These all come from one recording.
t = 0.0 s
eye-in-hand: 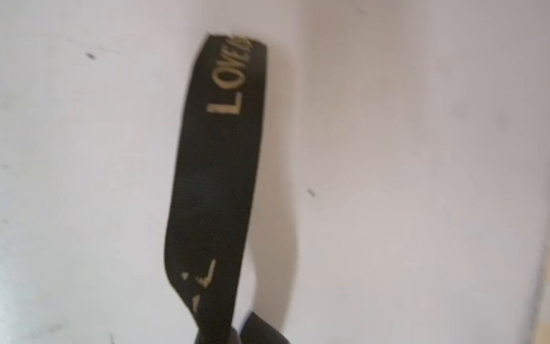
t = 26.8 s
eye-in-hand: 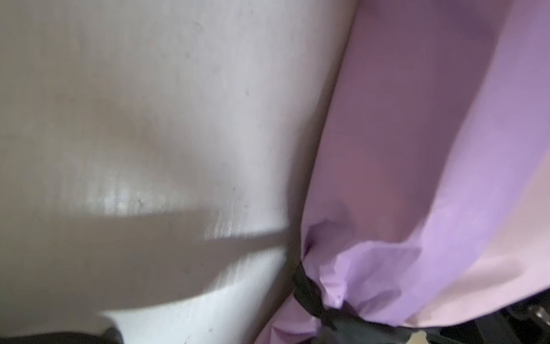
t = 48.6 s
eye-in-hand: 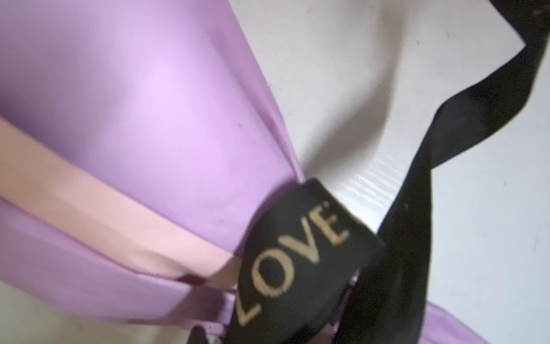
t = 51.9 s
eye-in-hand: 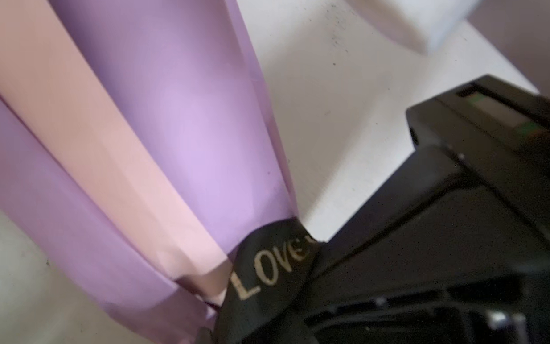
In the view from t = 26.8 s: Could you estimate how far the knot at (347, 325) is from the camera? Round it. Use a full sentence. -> In camera coordinates, the knot at (347, 325) has a depth of 12 cm.
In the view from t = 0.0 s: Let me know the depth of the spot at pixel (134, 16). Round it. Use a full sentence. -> The scene depth at the spot at pixel (134, 16) is 12 cm.
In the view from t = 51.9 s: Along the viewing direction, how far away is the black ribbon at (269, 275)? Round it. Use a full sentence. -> Looking through the camera, the black ribbon at (269, 275) is about 9 cm away.
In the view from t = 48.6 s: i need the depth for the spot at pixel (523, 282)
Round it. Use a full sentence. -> The estimated depth of the spot at pixel (523, 282) from the camera is 21 cm.
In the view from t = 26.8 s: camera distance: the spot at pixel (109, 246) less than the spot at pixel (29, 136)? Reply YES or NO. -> NO
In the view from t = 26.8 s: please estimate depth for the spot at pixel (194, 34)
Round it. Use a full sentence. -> The range from the camera to the spot at pixel (194, 34) is 7 cm.
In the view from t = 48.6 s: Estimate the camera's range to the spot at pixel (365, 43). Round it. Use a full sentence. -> The camera is separated from the spot at pixel (365, 43) by 21 cm.
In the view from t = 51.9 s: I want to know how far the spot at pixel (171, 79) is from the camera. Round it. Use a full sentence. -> The camera is separated from the spot at pixel (171, 79) by 8 cm.
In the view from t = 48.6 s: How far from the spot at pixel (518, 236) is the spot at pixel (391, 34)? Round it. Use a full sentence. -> The actual distance between the spot at pixel (391, 34) and the spot at pixel (518, 236) is close to 14 cm.
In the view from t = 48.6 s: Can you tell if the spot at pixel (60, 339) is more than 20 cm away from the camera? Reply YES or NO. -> NO
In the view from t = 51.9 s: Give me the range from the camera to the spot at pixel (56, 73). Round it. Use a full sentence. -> In camera coordinates, the spot at pixel (56, 73) has a depth of 7 cm.
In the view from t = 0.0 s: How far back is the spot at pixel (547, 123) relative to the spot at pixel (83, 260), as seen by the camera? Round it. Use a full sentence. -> How much farther the spot at pixel (547, 123) is than the spot at pixel (83, 260) from the camera: 16 cm.
